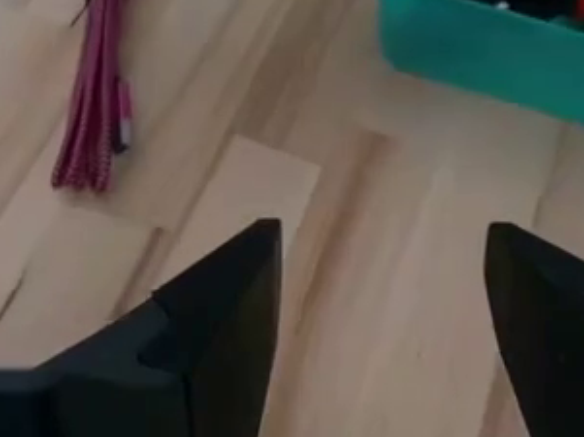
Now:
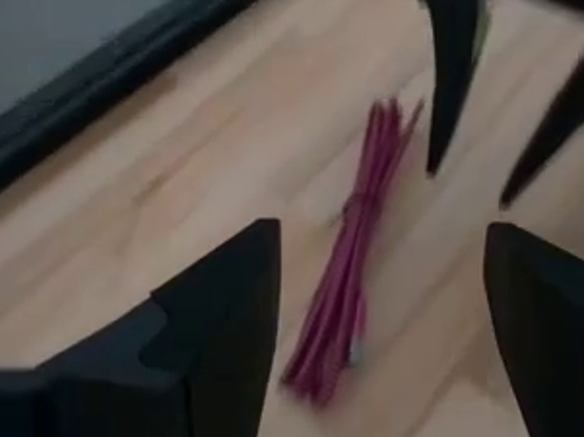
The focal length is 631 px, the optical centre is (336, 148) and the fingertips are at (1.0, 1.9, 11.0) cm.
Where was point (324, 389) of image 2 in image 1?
[101, 176]
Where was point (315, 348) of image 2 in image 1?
[80, 142]
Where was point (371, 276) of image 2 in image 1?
[130, 58]
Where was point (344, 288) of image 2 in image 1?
[100, 77]
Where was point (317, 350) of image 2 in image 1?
[83, 144]
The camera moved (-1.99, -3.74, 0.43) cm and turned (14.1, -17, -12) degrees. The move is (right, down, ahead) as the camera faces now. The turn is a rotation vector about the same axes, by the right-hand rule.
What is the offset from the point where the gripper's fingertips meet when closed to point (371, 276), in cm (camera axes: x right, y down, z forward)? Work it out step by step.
Same point in image 1: (130, 58)
Lens distortion: small
Corrected for the turn = (130, 58) rotated by (-14.1, 17, 12) degrees = (330, 195)
Shift in y = 195 − 276 = -81 px
Pixels from centre = 195 − 148 = 47 px
Depth = (focal length × move down − pixels from centre × move ahead) / shift = (631 × (-3.74) − 47 × 0.43) / (-81) = (-2359.94 − 20.21) / (-81) = -2380.15 / (-81) = 29.4 cm
Right of the camera = (x − centre x) × depth / focal length = (371 − 336) × 29.4 / 631 = 1.6 cm
Down from the camera = (y − centre y) × depth / focal length = (276 − 148) × 29.4 / 631 = 6.0 cm
From the fingertips = (right, down, depth) − fingertips = (1.6, 6.0, 29.4) − (1.0, 1.9, 11.0) = (0.6, 4.1, 18.4) cm
Between the fingers? no
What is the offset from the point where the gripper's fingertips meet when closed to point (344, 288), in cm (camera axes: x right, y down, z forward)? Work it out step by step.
Same point in image 1: (100, 77)
Lens distortion: small
Corrected for the turn = (100, 77) rotated by (-14.1, 17, 12) degrees = (300, 207)
Shift in y = 207 − 288 = -81 px
Pixels from centre = 207 − 148 = 59 px
Depth = (focal length × move down − pixels from centre × move ahead) / shift = (631 × (-3.74) − 59 × 0.43) / (-81) = (-2359.94 − 25.37) / (-81) = -2385.31 / (-81) = 29.4 cm
Right of the camera = (x − centre x) × depth / focal length = (344 − 336) × 29.4 / 631 = 0.4 cm
Down from the camera = (y − centre y) × depth / focal length = (288 − 148) × 29.4 / 631 = 6.5 cm
From the fingertips = (right, down, depth) − fingertips = (0.4, 6.5, 29.4) − (1.0, 1.9, 11.0) = (-0.6, 4.6, 18.4) cm
Between the fingers? no
